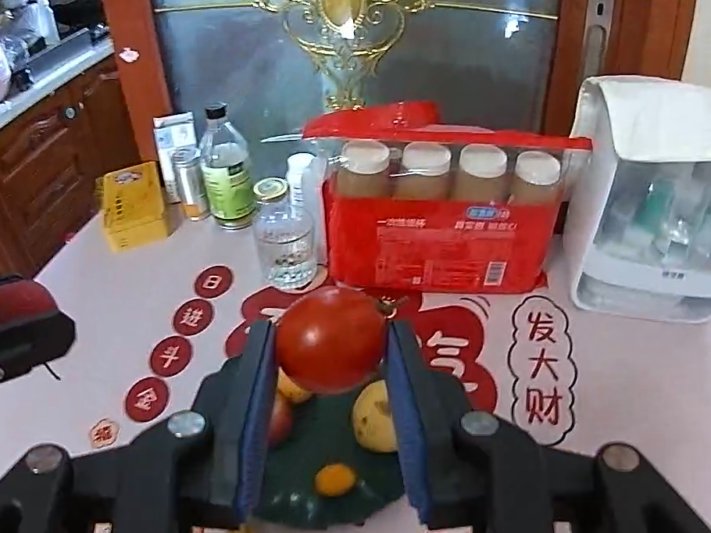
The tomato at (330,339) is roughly 25 millimetres across.
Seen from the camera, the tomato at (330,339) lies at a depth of 105 millimetres.
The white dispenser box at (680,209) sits 447 millimetres from the camera.
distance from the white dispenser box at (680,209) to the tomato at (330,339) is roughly 533 millimetres
